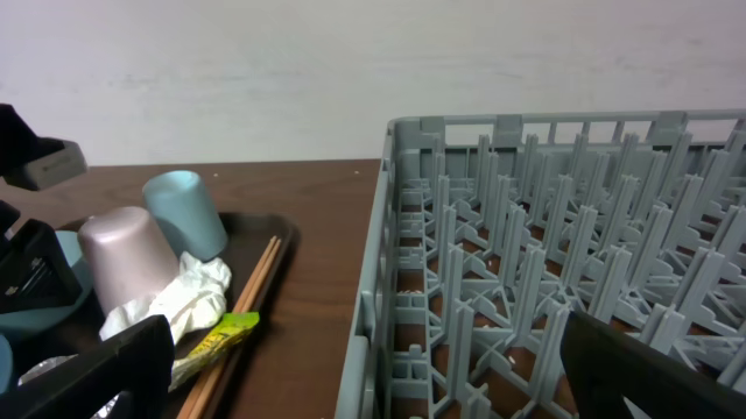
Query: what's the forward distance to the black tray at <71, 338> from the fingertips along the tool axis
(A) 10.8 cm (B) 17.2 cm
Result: (B)
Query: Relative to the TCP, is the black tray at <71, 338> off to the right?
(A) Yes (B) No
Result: (B)
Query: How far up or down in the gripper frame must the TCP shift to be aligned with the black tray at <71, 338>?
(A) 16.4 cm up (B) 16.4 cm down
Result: (B)
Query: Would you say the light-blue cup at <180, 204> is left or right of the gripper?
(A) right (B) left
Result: (B)
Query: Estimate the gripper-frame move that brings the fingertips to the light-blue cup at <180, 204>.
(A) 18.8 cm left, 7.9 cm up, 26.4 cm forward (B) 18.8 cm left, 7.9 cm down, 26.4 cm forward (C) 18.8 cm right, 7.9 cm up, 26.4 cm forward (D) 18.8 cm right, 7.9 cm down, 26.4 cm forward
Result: (B)
